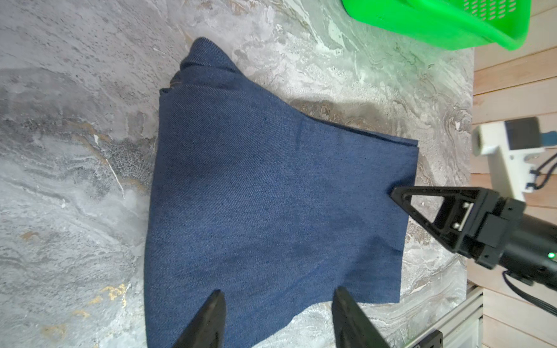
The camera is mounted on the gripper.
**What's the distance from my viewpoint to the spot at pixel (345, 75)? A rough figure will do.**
It's 0.30 metres away.

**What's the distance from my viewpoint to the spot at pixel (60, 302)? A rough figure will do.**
It's 0.17 metres away.

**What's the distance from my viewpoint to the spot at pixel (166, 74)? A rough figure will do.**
It's 0.20 metres away.

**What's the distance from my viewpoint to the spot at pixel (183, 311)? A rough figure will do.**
It's 0.17 metres away.

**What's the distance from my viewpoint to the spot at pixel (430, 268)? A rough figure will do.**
It's 0.43 metres away.

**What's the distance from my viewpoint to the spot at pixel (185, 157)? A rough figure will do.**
It's 0.15 metres away.

